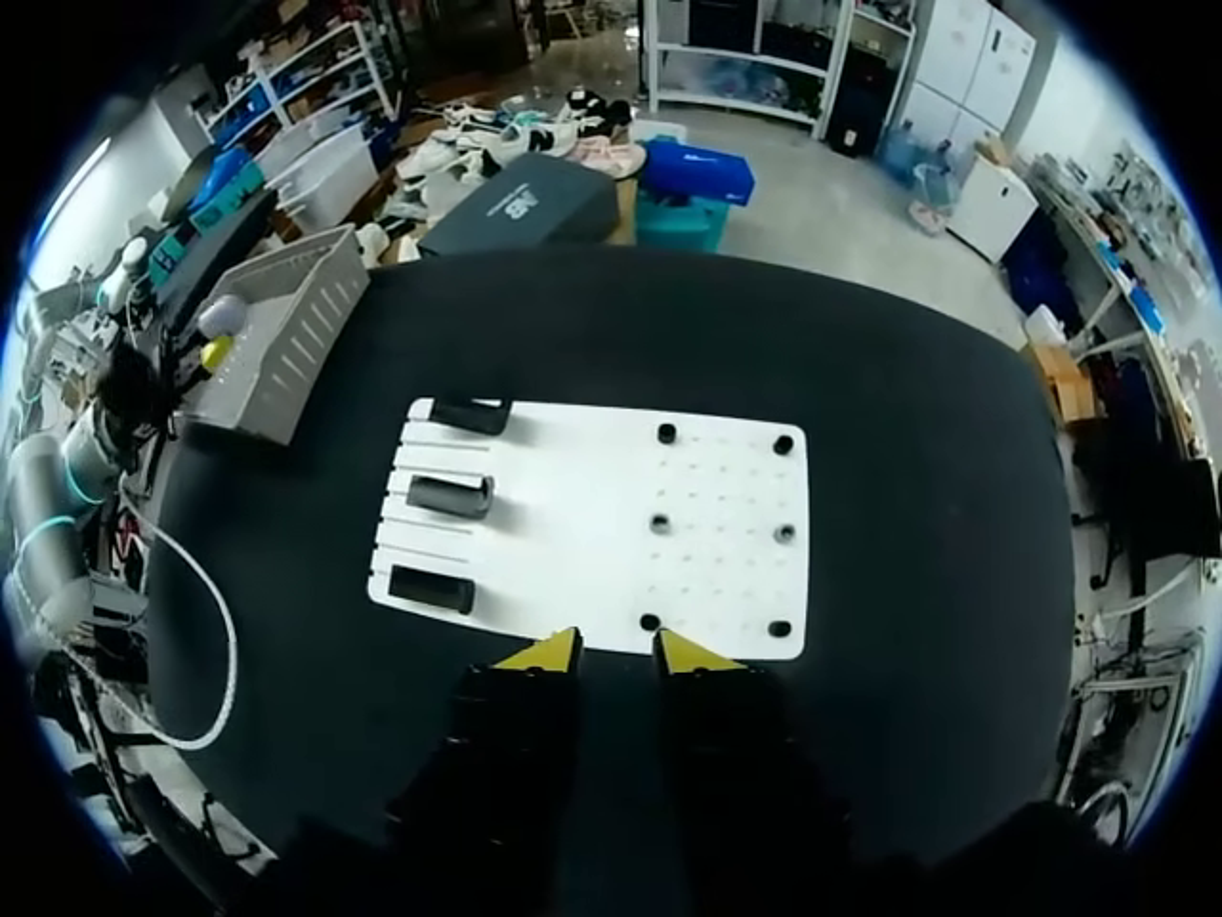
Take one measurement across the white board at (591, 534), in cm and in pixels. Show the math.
Real size ≈ 15.8 cm
Endpoints: (584, 645), (600, 407)
Apparent size = √((600 - 584)² + (645 - 407)²) = 239 px
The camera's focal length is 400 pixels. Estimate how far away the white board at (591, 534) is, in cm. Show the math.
Distance from the camera = focal length · real size / apparent size = 400 · 15.8 / 239 = 26.4 cm
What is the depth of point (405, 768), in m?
0.207
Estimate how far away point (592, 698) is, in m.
0.225
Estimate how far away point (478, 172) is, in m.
0.645
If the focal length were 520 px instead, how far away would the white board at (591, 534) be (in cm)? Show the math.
Distance from the camera = focal length · real size / apparent size = 520 · 15.8 / 239 = 34.4 cm
